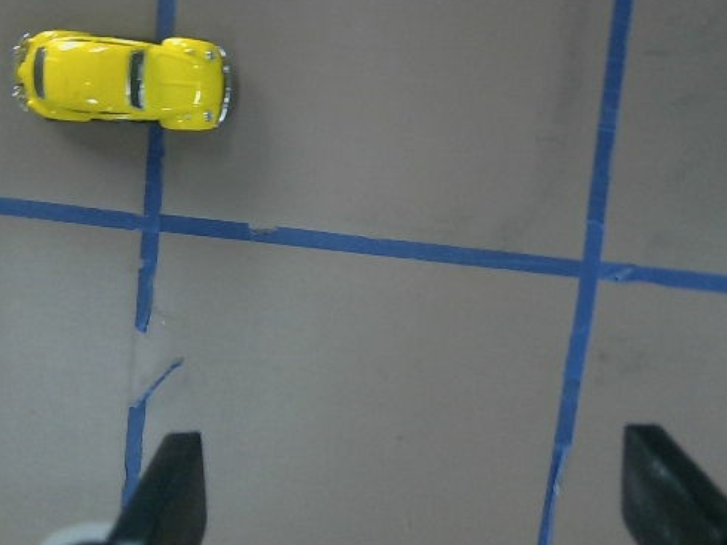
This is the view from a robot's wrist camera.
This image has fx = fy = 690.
**Question:** Quick one: lateral offset from the jaws to the yellow beetle car, in cm? Return JSON. Positive means left.
**Answer:** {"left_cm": 15.1}

**Question:** How far ahead of your fingertips is the yellow beetle car, counting only the way the gripper faces, in cm? Return JSON.
**Answer:** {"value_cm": 19.2}

**Question:** What is the up/down distance the TCP must travel in the tool frame to align with the yellow beetle car, in cm? Return JSON. Use signs: + is up.
**Answer:** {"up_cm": 10.0}

